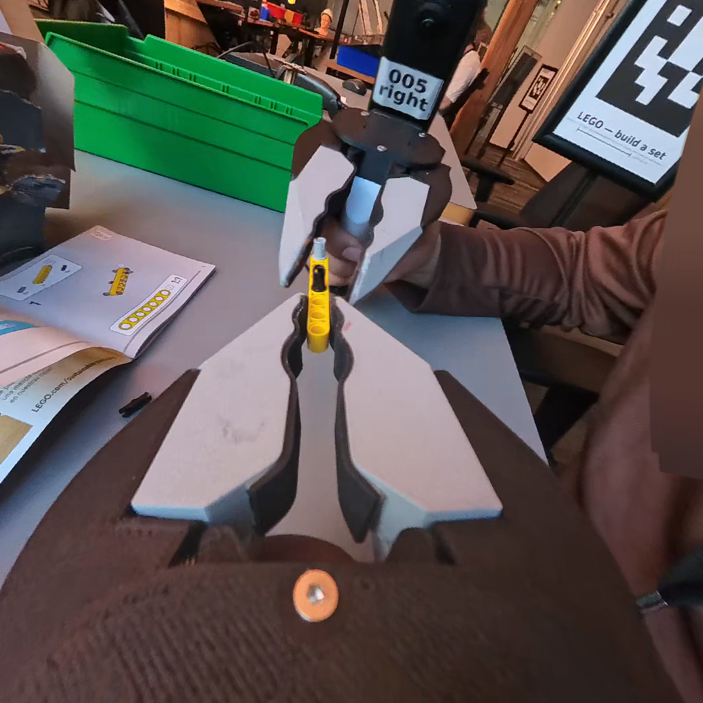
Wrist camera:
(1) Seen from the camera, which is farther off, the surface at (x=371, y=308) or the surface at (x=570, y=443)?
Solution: surface at (x=570, y=443)
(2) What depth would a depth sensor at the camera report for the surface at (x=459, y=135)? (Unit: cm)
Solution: 341.7
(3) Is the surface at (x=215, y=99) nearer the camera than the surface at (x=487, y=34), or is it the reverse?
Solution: surface at (x=215, y=99)
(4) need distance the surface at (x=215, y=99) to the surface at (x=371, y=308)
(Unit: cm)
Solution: 25.1
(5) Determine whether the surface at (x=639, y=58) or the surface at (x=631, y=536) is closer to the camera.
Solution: surface at (x=631, y=536)
